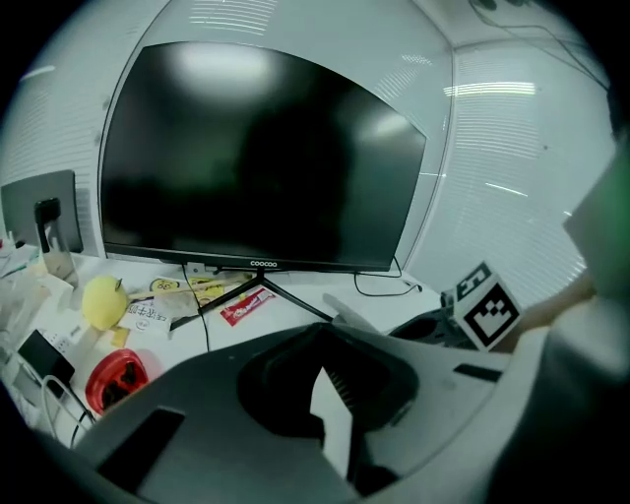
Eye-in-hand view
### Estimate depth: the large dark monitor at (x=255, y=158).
7.1 inches

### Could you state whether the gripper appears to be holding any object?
The gripper does not appear to be clearly holding any object.

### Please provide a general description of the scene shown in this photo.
A wide-angle view shows a white desk set against pale, glossy walls, with a monitor whose screen is dark. The left side of the desk is cluttered with various items, including a yellow rounded object, a red container and cables. Part of a dark gripper fills the lower foreground, and a cube-like object with black and white markers is visible on the right.

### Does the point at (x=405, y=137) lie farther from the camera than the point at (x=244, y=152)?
yes

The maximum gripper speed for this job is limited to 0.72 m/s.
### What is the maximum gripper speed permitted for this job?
0.72 m/s

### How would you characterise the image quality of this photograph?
The image is slightly soft, with strong fisheye distortion and darkened corners.

